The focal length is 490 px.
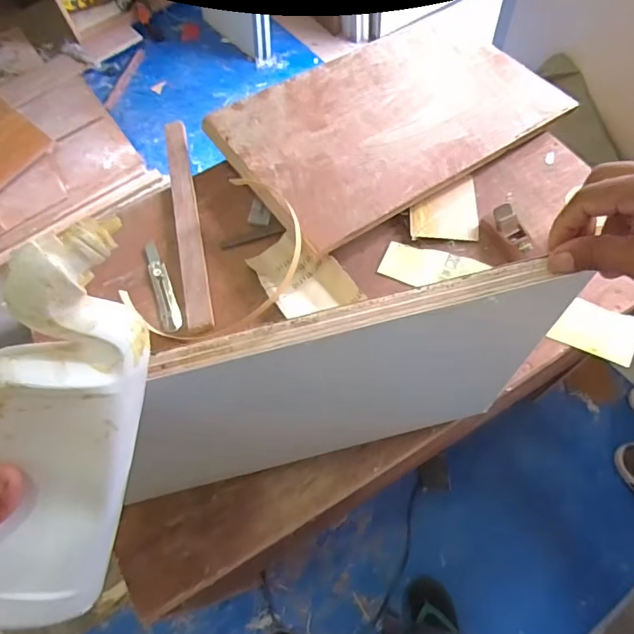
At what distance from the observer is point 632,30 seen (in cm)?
115.5

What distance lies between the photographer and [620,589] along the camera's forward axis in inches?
48.29

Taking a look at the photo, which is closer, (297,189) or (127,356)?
(127,356)

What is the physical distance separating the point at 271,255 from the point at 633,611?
125.5 centimetres

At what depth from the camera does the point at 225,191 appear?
2.823ft

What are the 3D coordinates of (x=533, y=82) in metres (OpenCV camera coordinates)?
(0.400, -0.435, 0.910)

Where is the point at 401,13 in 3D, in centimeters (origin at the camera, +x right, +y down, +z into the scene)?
(35.5, -127.9, 207.0)

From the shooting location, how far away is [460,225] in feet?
2.634

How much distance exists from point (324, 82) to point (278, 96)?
9.5 centimetres

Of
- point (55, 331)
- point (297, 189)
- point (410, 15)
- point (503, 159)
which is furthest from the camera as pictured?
point (410, 15)

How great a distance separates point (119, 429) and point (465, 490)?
1.240m

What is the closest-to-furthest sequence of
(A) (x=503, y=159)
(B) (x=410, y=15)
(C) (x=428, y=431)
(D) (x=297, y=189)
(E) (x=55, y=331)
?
1. (E) (x=55, y=331)
2. (C) (x=428, y=431)
3. (D) (x=297, y=189)
4. (A) (x=503, y=159)
5. (B) (x=410, y=15)

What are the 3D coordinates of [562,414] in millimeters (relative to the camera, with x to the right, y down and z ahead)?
(696, 277, 1393)

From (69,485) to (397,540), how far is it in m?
1.200

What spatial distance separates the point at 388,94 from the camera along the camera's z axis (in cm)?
90.0

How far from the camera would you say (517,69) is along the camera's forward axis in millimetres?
931

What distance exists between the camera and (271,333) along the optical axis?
0.344 m

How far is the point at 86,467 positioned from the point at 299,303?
488 millimetres

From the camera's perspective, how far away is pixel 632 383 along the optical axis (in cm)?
141.6

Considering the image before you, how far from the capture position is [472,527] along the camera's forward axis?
130.5 centimetres

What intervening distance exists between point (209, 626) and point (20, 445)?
3.999ft

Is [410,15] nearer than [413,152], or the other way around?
[413,152]

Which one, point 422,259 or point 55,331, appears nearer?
point 55,331
